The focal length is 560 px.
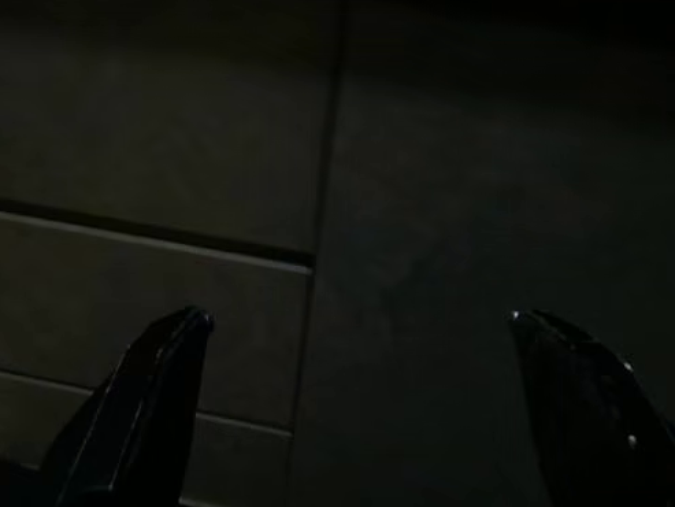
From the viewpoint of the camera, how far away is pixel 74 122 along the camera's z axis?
0.961 feet

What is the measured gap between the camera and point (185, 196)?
1.064 ft

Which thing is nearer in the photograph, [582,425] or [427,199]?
[582,425]

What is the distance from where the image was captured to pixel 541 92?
0.264 metres

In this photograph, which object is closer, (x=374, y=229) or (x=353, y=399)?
(x=374, y=229)

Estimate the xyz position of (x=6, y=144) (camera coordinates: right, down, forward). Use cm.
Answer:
(-18.5, -6.1, 30.6)

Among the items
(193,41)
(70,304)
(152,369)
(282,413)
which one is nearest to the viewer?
(152,369)

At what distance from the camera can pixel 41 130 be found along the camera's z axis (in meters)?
0.298

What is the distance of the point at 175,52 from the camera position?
26.3 cm

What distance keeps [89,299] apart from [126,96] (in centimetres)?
17.6

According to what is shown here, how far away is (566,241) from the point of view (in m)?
0.329

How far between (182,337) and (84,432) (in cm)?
2.2

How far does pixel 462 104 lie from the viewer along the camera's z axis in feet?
0.893

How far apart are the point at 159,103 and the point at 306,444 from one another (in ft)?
1.178

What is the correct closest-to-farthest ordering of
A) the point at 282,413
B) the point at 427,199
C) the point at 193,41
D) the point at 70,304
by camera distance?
the point at 193,41 < the point at 427,199 < the point at 70,304 < the point at 282,413

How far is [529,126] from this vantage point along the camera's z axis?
0.278 m

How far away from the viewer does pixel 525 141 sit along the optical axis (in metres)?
0.284

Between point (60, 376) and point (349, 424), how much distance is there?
255mm

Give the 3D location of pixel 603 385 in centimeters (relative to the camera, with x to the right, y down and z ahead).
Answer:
(3.8, 1.9, 8.1)

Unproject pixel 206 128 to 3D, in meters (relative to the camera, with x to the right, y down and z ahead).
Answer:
(-0.069, -0.066, 0.291)

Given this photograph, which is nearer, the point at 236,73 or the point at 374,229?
the point at 236,73

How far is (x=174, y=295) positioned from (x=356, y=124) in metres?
0.185

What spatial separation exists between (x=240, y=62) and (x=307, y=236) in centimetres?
11.4
